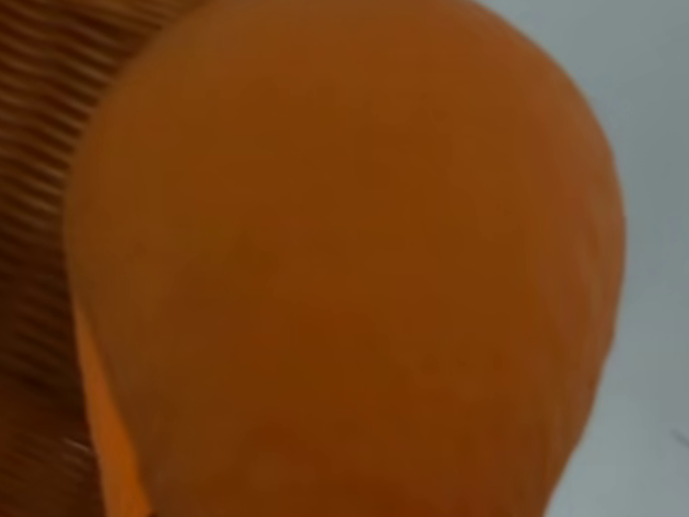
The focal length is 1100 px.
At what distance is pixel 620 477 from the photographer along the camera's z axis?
356mm

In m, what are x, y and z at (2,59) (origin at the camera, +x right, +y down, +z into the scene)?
(-0.105, -0.061, 0.331)

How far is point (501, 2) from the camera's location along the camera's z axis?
0.349 metres

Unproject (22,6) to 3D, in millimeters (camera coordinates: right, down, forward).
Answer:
(-98, -77, 330)

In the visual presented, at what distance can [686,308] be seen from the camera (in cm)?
35.3

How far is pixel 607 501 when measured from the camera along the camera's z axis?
1.170 ft

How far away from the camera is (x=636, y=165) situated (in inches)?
13.85

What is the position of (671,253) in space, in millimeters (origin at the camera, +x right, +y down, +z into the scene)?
(101, -2, 353)

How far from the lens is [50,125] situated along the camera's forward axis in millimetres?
333

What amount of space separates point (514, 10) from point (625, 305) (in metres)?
0.099

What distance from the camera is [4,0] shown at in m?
0.330

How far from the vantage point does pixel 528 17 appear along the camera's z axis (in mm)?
349

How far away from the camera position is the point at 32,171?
0.334 meters
